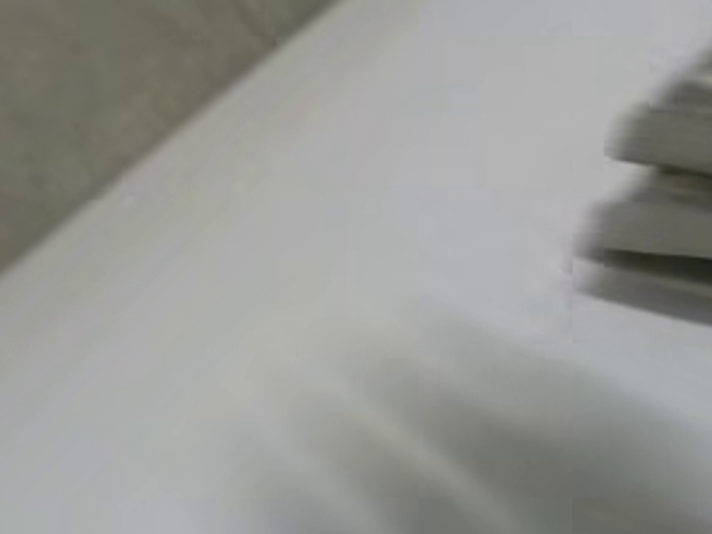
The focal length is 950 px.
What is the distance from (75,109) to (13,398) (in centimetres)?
24.8

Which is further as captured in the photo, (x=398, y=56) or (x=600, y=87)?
(x=398, y=56)

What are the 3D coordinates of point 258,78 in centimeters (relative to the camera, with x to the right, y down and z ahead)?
(-7.0, -13.8, 68.3)

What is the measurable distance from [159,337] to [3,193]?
0.895 feet

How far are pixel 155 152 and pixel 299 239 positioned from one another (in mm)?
281

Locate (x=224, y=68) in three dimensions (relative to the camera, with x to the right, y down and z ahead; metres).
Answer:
(-0.097, -0.148, 0.700)

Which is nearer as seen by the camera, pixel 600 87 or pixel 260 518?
pixel 260 518

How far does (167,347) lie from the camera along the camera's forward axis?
0.433m

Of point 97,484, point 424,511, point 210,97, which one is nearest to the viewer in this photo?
point 424,511

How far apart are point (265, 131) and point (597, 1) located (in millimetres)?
225

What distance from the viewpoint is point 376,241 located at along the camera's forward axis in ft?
1.289

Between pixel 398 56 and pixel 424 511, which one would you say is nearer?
pixel 424 511

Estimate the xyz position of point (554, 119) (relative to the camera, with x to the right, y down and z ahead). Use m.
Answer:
(0.083, -0.062, 0.385)

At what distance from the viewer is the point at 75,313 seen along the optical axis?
20.88 inches

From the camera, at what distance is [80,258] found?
1.965ft

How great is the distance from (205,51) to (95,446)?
372 mm

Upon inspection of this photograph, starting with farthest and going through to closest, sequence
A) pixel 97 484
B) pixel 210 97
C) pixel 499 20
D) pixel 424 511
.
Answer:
pixel 210 97 > pixel 499 20 > pixel 97 484 > pixel 424 511

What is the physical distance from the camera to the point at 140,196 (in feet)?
2.045

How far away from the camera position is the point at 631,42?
15.67 inches

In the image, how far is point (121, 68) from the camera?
2.195 ft

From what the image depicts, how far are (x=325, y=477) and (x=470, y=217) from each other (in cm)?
11.8

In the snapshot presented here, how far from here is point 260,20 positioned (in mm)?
704

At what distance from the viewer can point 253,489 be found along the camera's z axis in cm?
31.6
